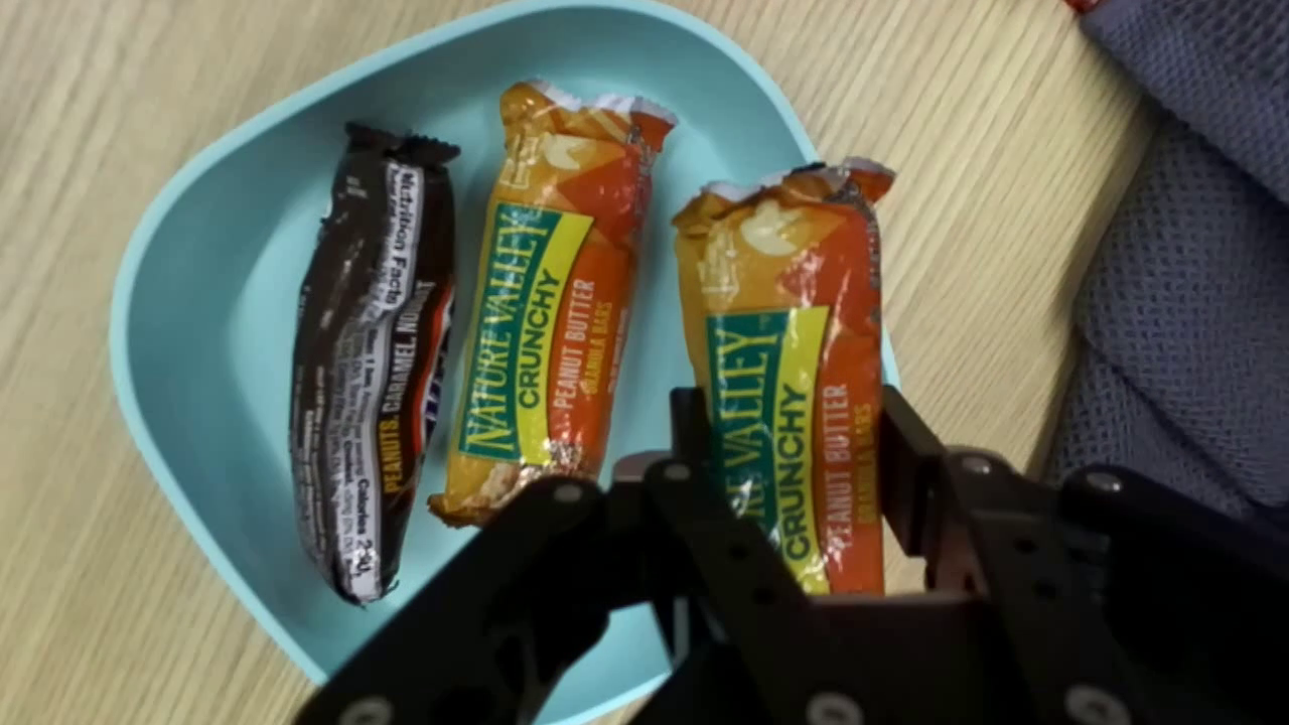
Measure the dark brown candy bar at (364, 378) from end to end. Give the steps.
Real span ~ 11.2 cm
Edges: (335, 589), (399, 136)
Apparent span = sqrt((399 - 335)**2 + (589 - 136)**2) = 457 px
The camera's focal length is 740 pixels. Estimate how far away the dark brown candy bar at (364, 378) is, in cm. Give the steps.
Distance from the camera = focal length * real span / apparent span = 740 * 11.2 / 457 = 18.1 cm
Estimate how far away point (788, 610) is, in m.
0.083
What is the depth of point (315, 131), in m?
0.179
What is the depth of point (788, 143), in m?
0.194
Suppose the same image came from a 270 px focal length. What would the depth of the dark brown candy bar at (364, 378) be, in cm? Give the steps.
Distance from the camera = focal length * real span / apparent span = 270 * 11.2 / 457 = 6.6 cm
